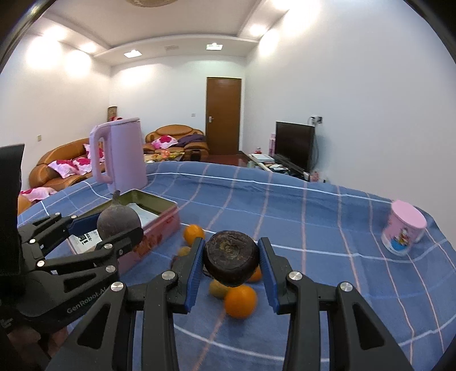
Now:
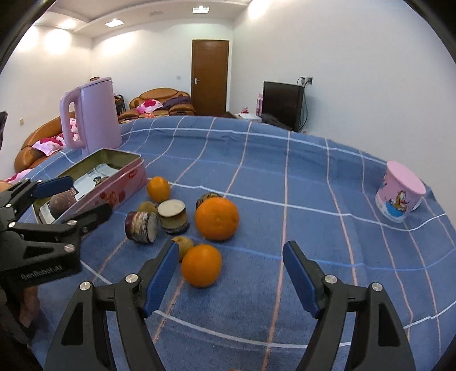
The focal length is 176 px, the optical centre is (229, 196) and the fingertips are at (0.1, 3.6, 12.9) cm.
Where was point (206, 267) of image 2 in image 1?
[245, 301]
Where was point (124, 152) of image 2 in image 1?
[156, 196]
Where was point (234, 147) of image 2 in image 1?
[257, 196]
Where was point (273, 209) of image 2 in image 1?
[294, 254]
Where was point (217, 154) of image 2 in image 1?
[242, 202]
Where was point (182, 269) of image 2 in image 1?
[224, 304]
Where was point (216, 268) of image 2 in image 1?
[252, 302]
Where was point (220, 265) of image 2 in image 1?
[255, 300]
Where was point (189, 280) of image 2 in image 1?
[231, 312]
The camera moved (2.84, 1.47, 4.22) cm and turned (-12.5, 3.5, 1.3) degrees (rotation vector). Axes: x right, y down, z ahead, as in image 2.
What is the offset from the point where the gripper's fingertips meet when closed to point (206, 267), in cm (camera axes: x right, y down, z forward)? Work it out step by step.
In image 1: (245, 301)
Lens distortion: too large to triangulate
Depth by eye ≈ 13.5 cm
Right of the camera ≈ -1.9 cm
Down from the camera ≈ 5.8 cm
From the fingertips = (right, down, depth) − fingertips = (-1.9, 5.8, 13.5) − (0.1, 3.6, 12.9) = (-2.0, 2.2, 0.6) cm
If I closed now, would that point be between the fingertips? no
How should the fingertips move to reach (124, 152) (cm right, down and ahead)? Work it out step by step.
In image 1: (156, 196)
Lens distortion: too large to triangulate
Depth by eye ≈ 26.8 cm
Right of the camera ≈ -19.0 cm
Down from the camera ≈ -7.9 cm
From the fingertips = (right, down, depth) − fingertips = (-19.0, -7.9, 26.8) − (0.1, 3.6, 12.9) = (-19.1, -11.5, 13.9) cm
If I closed now, would that point be between the fingertips? no
